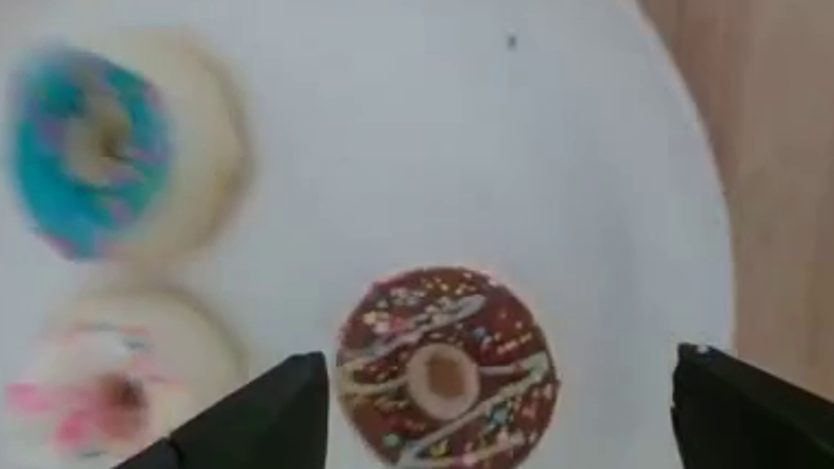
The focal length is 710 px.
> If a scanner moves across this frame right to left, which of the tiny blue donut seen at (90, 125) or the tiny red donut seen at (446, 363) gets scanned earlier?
the tiny red donut
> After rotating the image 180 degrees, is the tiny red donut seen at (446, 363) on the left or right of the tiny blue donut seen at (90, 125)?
left
